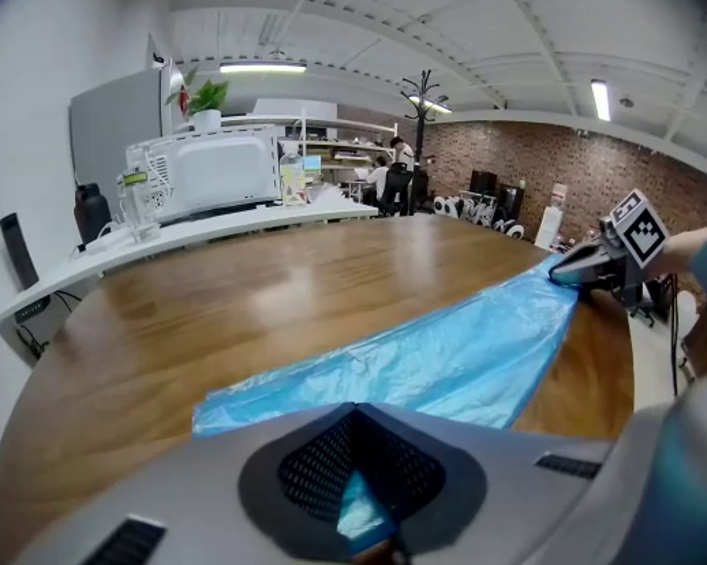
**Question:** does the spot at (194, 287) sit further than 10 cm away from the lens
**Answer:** yes

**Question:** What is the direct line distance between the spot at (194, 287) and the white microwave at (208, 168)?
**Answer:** roughly 45.4 cm

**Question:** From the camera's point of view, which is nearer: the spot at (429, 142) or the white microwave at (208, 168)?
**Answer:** the white microwave at (208, 168)

